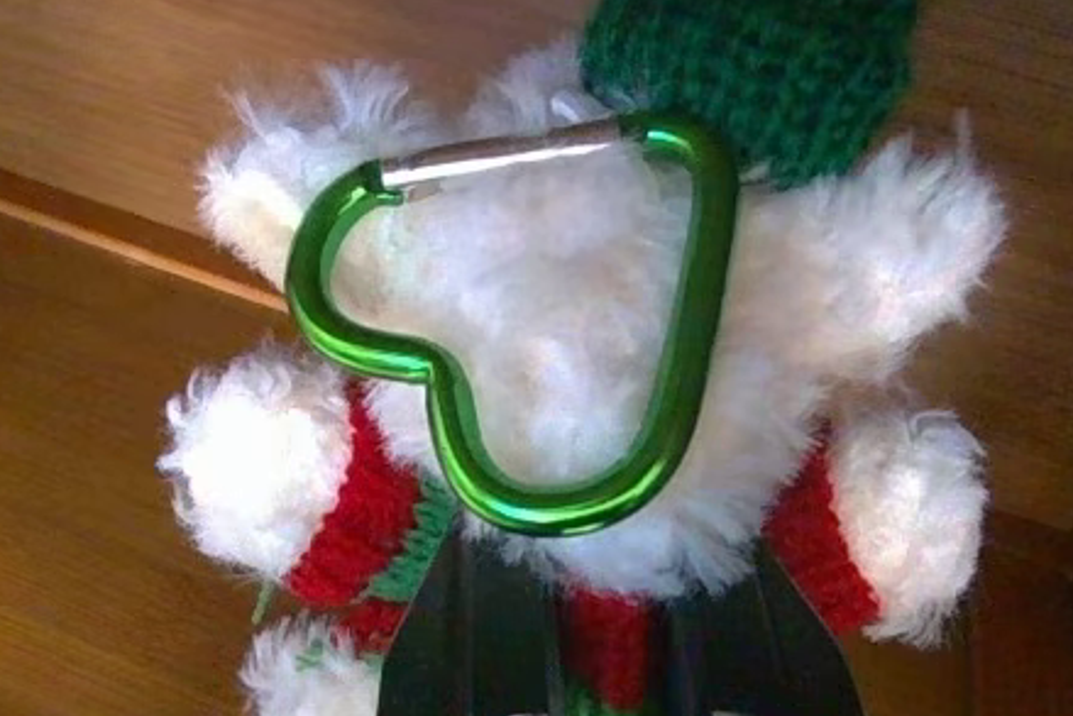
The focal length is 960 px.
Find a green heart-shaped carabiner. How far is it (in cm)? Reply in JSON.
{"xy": [565, 509], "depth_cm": 7.6}
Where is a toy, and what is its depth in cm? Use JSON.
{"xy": [538, 270], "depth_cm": 8.0}
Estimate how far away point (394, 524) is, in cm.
9.3
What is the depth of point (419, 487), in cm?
9.3
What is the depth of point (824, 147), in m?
0.080
